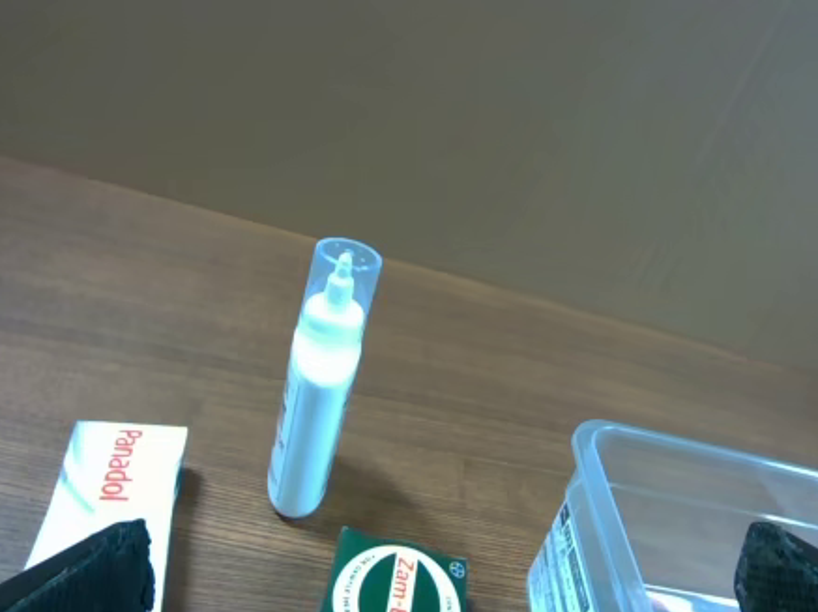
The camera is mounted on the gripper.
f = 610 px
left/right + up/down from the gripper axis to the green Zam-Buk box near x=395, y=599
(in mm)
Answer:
Left: 22 millimeters; down: 138 millimeters.
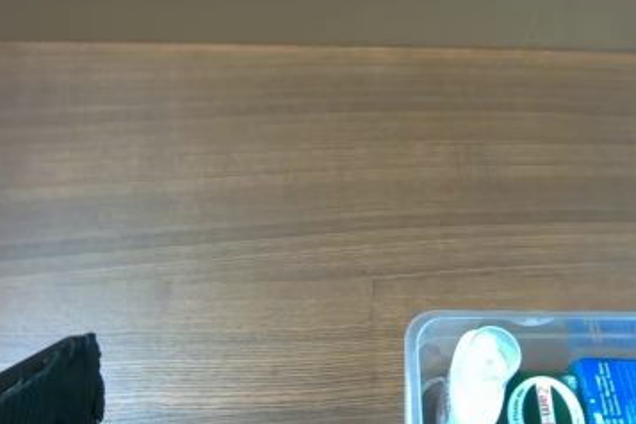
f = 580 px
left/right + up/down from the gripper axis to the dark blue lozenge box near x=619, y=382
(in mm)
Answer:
Right: 170 millimeters; down: 255 millimeters.
